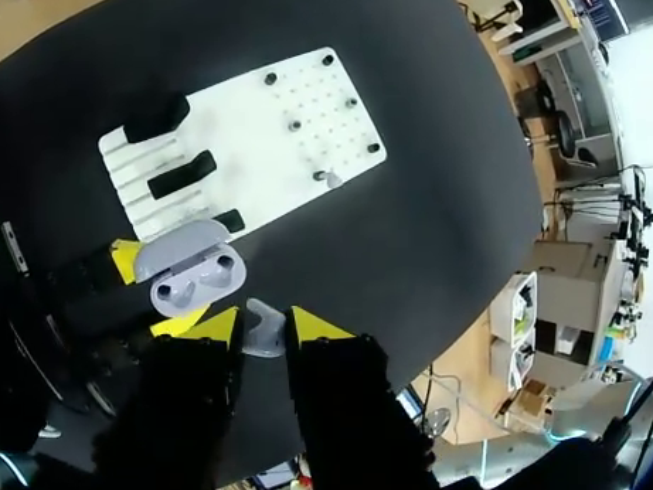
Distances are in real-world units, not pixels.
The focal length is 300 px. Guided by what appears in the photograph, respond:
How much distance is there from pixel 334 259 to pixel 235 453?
0.300 metres

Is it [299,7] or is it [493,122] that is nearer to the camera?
[299,7]

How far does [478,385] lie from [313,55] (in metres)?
1.963

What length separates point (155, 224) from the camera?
0.846ft

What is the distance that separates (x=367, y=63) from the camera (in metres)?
0.339

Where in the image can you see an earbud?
[262,320]

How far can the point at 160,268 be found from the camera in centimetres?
11.5

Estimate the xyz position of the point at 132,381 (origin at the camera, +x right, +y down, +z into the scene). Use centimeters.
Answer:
(-21.0, 16.8, 26.5)

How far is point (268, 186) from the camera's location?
0.987 ft

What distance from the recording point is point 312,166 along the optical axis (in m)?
0.318

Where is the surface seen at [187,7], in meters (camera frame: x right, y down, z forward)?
(-0.154, -0.278, 0.241)

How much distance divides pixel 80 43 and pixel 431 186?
1.613 feet

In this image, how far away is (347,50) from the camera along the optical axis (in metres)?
0.327

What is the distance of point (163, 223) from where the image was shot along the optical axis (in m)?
0.261

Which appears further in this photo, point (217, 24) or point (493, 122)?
point (493, 122)

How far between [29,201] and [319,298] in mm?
352

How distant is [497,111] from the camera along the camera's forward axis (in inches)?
18.13
